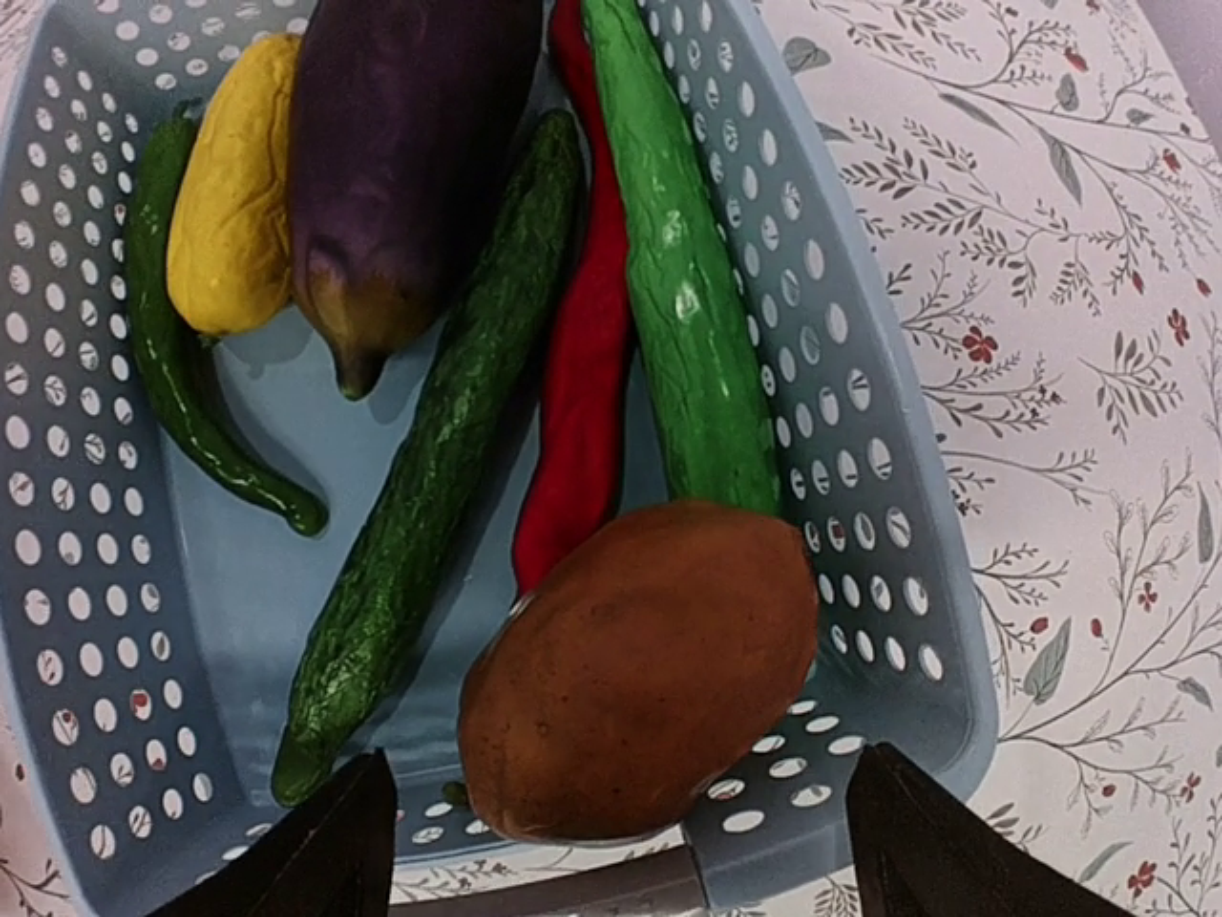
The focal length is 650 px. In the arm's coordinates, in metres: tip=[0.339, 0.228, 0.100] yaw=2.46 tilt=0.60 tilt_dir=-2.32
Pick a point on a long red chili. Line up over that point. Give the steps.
Long red chili: at (575, 488)
Going straight down, the gripper lands at: (620, 771)
Error right in the picture ≈ -0.008 m
Error up in the picture ≈ 0.056 m
Picture right, in the arm's axes = (cos(yaw), sin(yaw)) = (cos(2.46), sin(2.46)) = (-0.777, 0.630)
Picture up, in the arm's axes = (-sin(yaw), cos(yaw)) = (-0.630, -0.777)
Move = error right × picture right + error up × picture up = -0.008 × (-0.777, 0.630) + 0.056 × (-0.630, -0.777) = (-0.029, -0.049) m
Goal = tip + move = (0.339, 0.228) + (-0.029, -0.049) = (0.310, 0.179) m
Distance to move = √((-0.029)² + (-0.049)²) = 0.057 m
Lined up before the move (within 0.02 m)? 0.057 ≥ 0.02, so no
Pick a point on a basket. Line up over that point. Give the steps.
Basket: at (159, 600)
Going straight down, the gripper lands at: (620, 771)
Error right in the picture ≈ -0.137 m
Error up in the picture ≈ 0.021 m
Picture right, in the arm's axes = (cos(yaw), sin(yaw)) = (cos(2.46), sin(2.46)) = (-0.777, 0.630)
Picture up, in the arm's axes = (-sin(yaw), cos(yaw)) = (-0.630, -0.777)
Move = error right × picture right + error up × picture up = -0.137 × (-0.777, 0.630) + 0.021 × (-0.630, -0.777) = (0.093, -0.103) m
Goal = tip + move = (0.339, 0.228) + (0.093, -0.103) = (0.432, 0.125) m
Distance to move = √(0.093² + (-0.103)²) = 0.139 m
Lined up before the move (within 0.02 m)? 0.139 ≥ 0.02, so no
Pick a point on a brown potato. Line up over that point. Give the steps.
Brown potato: at (659, 650)
Going straight down, the gripper lands at: (620, 771)
Error right in the picture ≈ 0.007 m
Error up in the picture ≈ 0.021 m
Picture right, in the arm's axes = (cos(yaw), sin(yaw)) = (cos(2.46), sin(2.46)) = (-0.777, 0.630)
Picture up, in the arm's axes = (-sin(yaw), cos(yaw)) = (-0.630, -0.777)
Move = error right × picture right + error up × picture up = 0.007 × (-0.777, 0.630) + 0.021 × (-0.630, -0.777) = (-0.019, -0.012) m
Goal = tip + move = (0.339, 0.228) + (-0.019, -0.012) = (0.320, 0.216) m
Distance to move = √((-0.019)² + (-0.012)²) = 0.022 m
Lined up before the move (within 0.02 m)? 0.022 ≥ 0.02, so no
